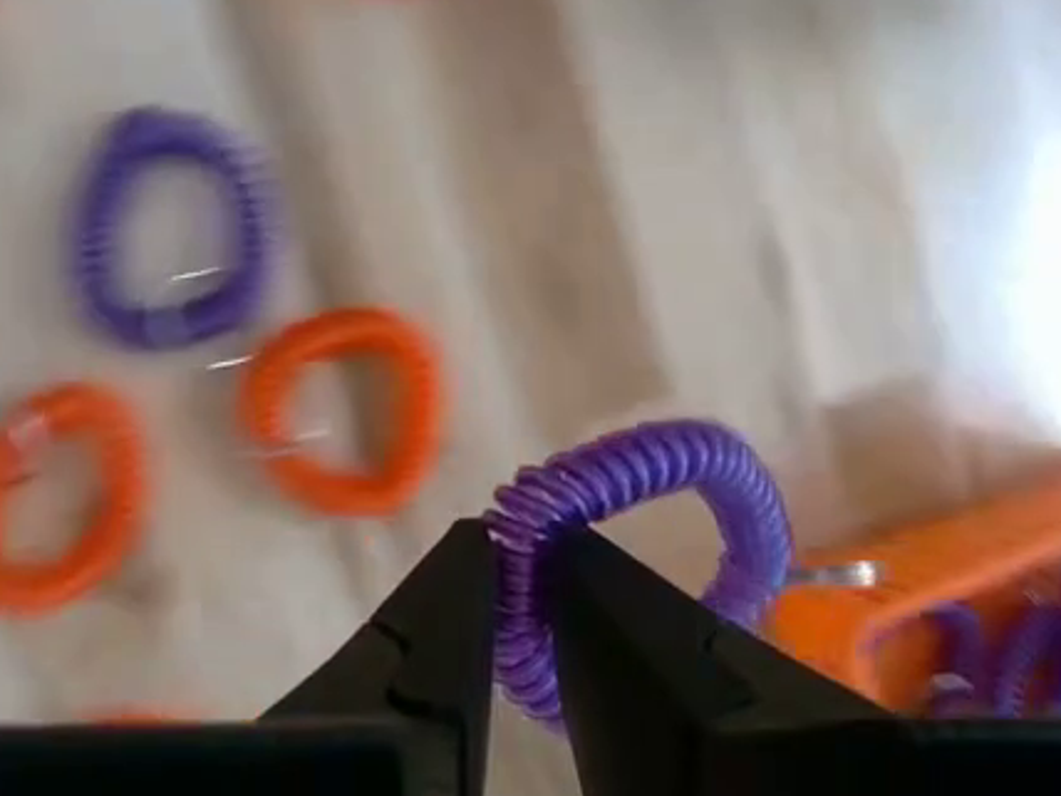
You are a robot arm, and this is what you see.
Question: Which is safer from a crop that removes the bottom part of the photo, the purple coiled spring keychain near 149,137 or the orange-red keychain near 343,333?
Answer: the purple coiled spring keychain

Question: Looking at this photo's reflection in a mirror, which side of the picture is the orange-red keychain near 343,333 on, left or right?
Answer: right

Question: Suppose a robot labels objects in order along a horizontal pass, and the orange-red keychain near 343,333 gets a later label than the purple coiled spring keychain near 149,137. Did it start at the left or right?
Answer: left

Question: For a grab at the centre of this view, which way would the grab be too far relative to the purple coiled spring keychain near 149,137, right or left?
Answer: right

